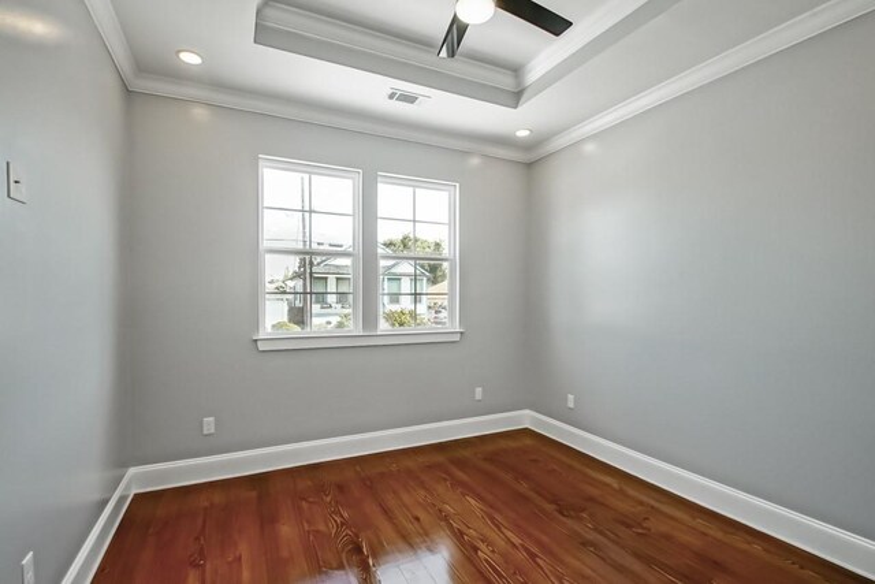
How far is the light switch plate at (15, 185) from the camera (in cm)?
128.7
